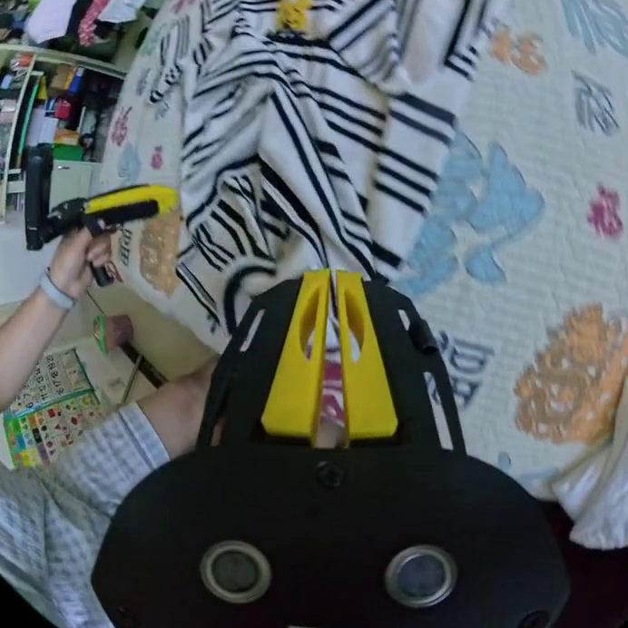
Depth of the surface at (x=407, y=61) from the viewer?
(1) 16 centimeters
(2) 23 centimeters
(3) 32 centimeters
(1) 16 centimeters
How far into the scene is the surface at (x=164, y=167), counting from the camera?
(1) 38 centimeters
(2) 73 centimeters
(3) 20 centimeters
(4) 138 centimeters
(1) 38 centimeters
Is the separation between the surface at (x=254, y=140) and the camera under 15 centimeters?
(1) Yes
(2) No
(2) No
